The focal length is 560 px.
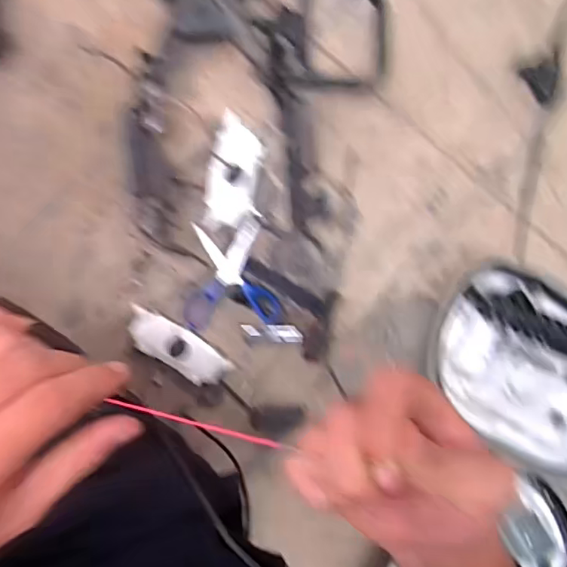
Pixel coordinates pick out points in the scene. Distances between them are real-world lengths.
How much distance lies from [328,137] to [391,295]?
0.236 m

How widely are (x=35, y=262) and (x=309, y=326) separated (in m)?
0.374

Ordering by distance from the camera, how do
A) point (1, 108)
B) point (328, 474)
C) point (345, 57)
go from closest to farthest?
point (328, 474)
point (1, 108)
point (345, 57)

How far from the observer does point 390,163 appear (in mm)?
851

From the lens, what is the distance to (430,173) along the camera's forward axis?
2.859 ft

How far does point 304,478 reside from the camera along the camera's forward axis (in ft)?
0.809

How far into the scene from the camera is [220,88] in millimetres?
806

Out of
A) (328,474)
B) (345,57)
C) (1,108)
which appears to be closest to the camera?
(328,474)

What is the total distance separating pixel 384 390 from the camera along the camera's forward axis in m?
0.231

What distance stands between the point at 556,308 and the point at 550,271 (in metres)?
0.102

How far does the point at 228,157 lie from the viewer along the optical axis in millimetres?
769

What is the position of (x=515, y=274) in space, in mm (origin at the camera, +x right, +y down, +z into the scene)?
(327, -7, 838)

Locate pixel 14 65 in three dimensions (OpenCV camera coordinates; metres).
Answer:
(-0.340, -0.269, 0.732)

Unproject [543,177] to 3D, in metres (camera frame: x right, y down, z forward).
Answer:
(0.385, -0.150, 0.907)

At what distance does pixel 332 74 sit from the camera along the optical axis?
2.619 ft

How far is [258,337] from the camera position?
0.790 m

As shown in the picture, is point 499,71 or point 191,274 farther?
point 499,71

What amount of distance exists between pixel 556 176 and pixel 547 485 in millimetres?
460

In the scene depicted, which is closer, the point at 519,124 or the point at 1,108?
the point at 1,108

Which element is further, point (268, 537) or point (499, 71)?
point (499, 71)

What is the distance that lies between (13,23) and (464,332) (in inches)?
28.27

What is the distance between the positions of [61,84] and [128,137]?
128mm

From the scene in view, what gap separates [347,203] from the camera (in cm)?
83.4
